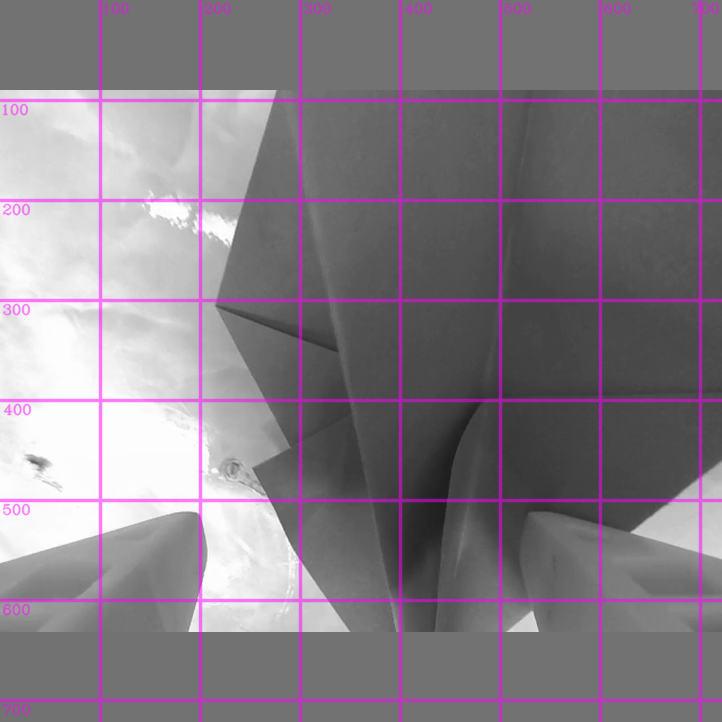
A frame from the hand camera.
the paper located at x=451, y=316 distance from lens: 8.8 cm
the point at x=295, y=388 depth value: 10.7 cm
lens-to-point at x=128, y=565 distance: 6.8 cm
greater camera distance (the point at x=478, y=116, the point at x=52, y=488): The point at x=52, y=488
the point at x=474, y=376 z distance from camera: 9.8 cm
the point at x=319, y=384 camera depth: 10.6 cm
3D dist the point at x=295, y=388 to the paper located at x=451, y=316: 4.2 cm
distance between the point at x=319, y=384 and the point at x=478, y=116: 6.4 cm
